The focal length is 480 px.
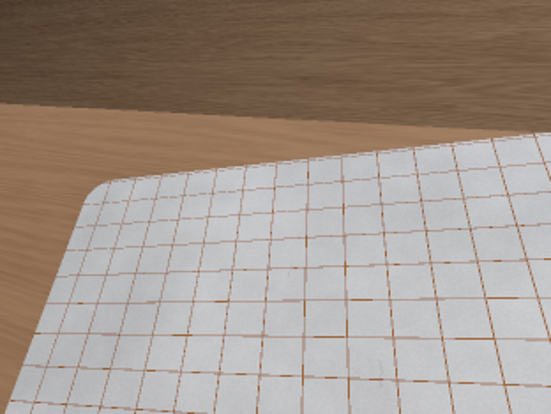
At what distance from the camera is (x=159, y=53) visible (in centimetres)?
180.5

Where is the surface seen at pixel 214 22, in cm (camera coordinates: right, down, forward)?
(-24.5, -70.1, 187.1)

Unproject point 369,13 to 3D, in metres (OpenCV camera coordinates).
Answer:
(0.288, -0.622, 1.684)

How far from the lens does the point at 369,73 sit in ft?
4.853

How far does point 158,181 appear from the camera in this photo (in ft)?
0.749

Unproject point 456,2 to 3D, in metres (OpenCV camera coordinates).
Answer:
(0.527, -0.611, 1.622)

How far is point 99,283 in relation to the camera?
193 mm

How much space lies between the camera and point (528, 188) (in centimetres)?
19.0

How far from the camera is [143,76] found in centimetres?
172.4

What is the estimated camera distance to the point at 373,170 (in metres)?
0.209

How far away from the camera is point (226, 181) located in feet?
0.722

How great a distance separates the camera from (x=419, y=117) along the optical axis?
52.02 inches

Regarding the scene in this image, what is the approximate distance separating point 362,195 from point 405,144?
3.3 centimetres
